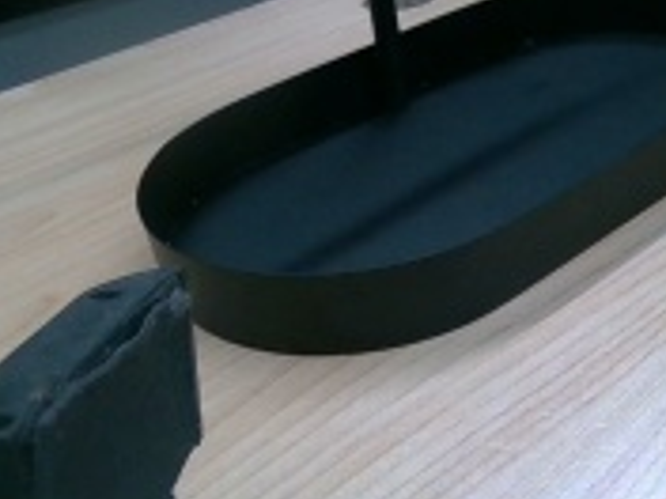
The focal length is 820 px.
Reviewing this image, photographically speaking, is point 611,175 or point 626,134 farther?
point 626,134

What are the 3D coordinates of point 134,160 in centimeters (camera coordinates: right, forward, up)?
(-9.2, 40.2, 4.2)

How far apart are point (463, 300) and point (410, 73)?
7.03 inches

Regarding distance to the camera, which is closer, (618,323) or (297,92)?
(618,323)

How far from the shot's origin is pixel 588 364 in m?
0.230

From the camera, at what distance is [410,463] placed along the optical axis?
213 mm

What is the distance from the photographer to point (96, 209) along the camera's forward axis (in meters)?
0.366

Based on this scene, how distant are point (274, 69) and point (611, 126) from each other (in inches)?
8.30

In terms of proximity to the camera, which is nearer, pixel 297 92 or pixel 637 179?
pixel 637 179

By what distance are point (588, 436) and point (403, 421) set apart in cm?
5.1

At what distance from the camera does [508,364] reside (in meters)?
0.237

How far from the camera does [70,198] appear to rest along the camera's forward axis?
380mm

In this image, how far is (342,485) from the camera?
0.694ft

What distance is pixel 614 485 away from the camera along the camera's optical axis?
7.62 inches

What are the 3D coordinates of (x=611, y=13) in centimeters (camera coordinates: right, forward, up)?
(14.9, 42.5, 12.6)

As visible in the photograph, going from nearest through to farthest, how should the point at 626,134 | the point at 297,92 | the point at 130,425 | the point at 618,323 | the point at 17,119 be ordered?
1. the point at 130,425
2. the point at 618,323
3. the point at 626,134
4. the point at 297,92
5. the point at 17,119

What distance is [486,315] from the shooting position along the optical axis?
0.257m

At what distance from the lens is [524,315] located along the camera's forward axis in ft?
0.833

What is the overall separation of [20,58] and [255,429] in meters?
1.686

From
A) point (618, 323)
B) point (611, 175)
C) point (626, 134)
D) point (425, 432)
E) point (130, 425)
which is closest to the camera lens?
point (130, 425)

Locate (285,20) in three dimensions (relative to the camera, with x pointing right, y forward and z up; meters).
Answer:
(-0.030, 0.557, 0.153)

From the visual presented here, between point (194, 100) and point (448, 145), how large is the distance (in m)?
0.166

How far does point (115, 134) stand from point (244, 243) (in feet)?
0.513
